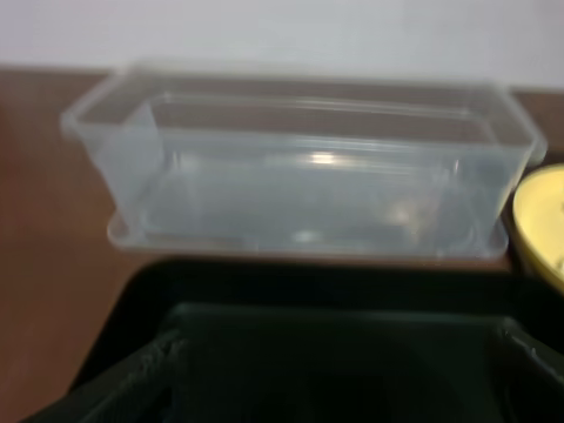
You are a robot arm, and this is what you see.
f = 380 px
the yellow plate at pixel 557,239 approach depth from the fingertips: 21 centimeters.
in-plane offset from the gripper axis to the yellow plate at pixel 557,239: Right: 19 centimeters; down: 9 centimeters.
